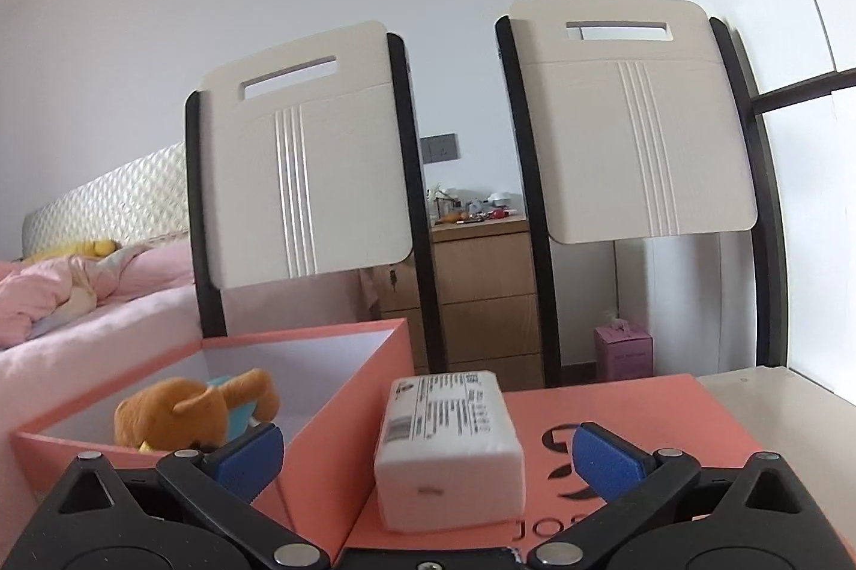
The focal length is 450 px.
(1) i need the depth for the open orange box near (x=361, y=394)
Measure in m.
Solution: 0.322 m
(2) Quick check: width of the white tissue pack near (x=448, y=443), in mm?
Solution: 84 mm
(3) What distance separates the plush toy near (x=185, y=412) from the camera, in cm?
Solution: 29.0 cm
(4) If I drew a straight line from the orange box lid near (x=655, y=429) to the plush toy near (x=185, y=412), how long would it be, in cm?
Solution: 36.8 cm
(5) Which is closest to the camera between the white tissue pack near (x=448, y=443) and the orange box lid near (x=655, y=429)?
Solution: the white tissue pack
